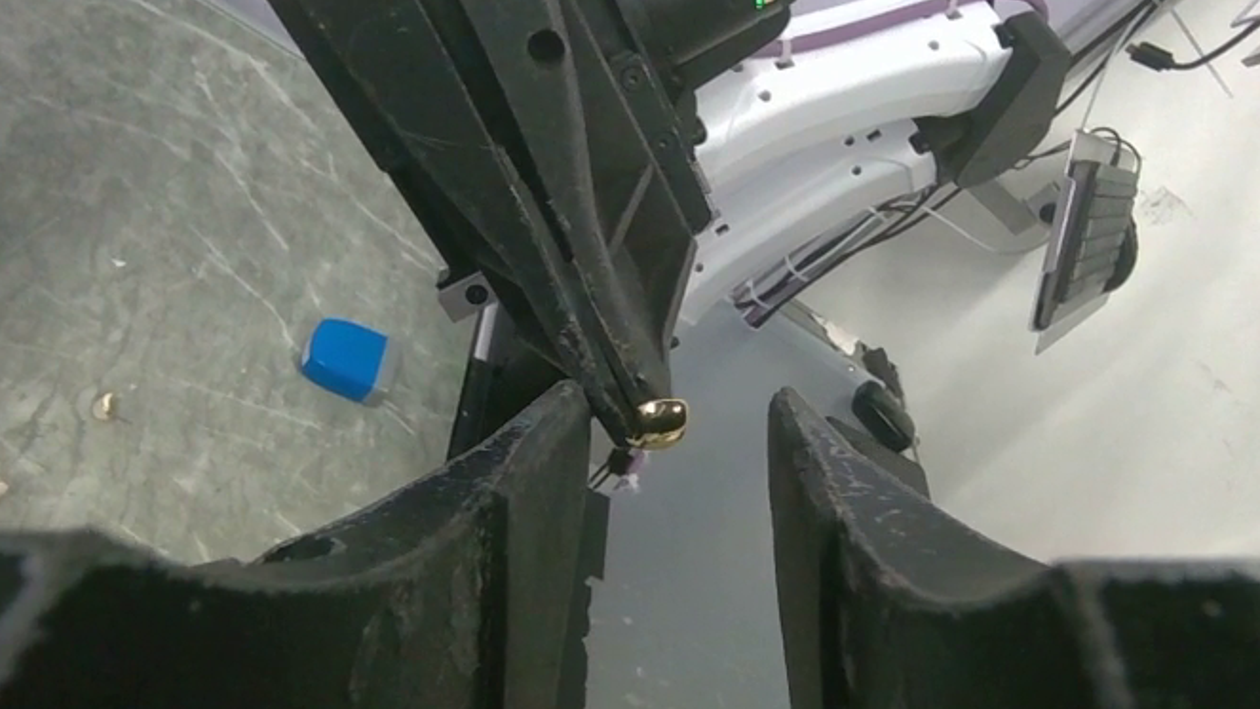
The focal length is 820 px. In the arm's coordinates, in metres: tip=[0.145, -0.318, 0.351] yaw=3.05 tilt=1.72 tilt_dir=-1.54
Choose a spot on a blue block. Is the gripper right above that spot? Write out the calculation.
Blue block: pixel (346, 362)
Spot straight below the gripper: (673, 398)
Gap right in the picture ≈ -0.011 m
Gap up in the picture ≈ 0.249 m
Picture right, in the arm's axes = (cos(yaw), sin(yaw)) = (cos(3.05), sin(3.05)) = (-0.996, 0.091)
Picture up, in the arm's axes = (-sin(yaw), cos(yaw)) = (-0.091, -0.996)
Move = gap right × picture right + gap up × picture up = -0.011 × (-0.996, 0.091) + 0.249 × (-0.091, -0.996) = (-0.012, -0.249) m
New position = tip + move = (0.145, -0.318) + (-0.012, -0.249) = (0.133, -0.567) m
Distance to move = √((-0.012)² + (-0.249)²) = 0.249 m
Lined up (within 0.02 m)? 0.249 ≥ 0.02, so no
